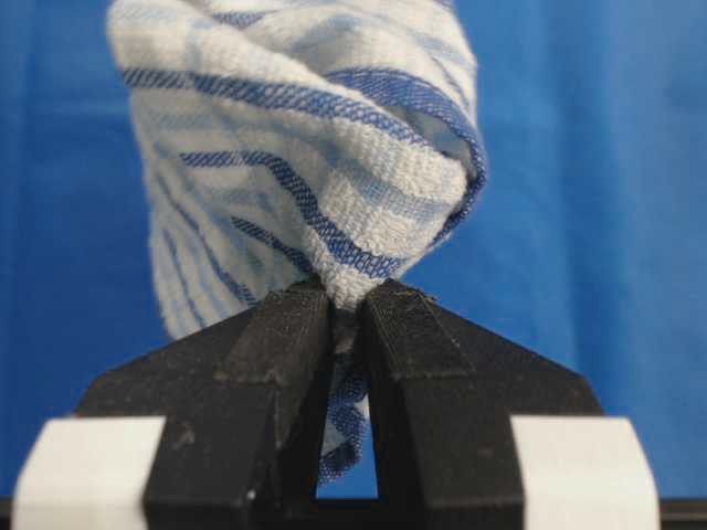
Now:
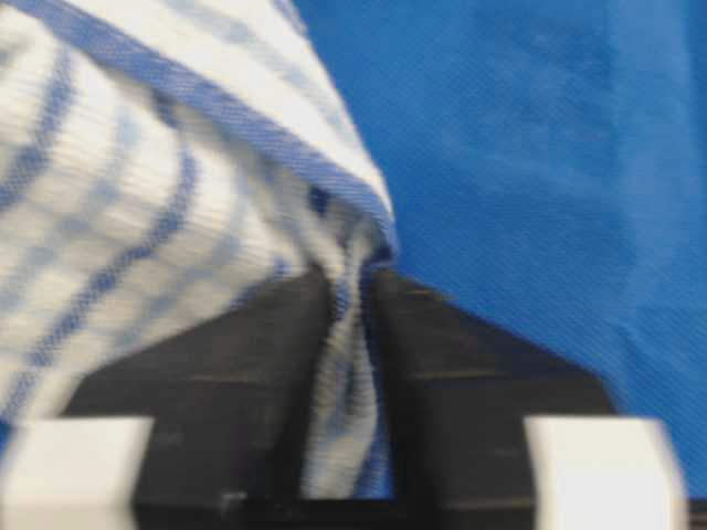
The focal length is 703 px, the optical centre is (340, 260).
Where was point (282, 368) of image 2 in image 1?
on the gripper
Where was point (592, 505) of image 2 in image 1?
on the gripper
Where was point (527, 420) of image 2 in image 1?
on the gripper
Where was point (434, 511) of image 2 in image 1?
on the gripper
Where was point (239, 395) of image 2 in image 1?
on the gripper
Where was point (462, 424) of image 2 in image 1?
on the gripper
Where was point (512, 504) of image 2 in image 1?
on the gripper
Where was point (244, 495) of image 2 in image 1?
on the gripper
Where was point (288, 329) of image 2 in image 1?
on the gripper
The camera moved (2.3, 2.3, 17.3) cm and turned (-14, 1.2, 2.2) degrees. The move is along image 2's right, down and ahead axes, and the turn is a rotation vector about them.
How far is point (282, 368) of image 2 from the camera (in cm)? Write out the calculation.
In image 1: it moves with the camera, so can't triangulate
Estimated depth ≈ 10.6 cm
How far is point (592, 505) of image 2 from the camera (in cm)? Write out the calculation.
In image 1: it moves with the camera, so can't triangulate
Estimated depth ≈ 7.0 cm
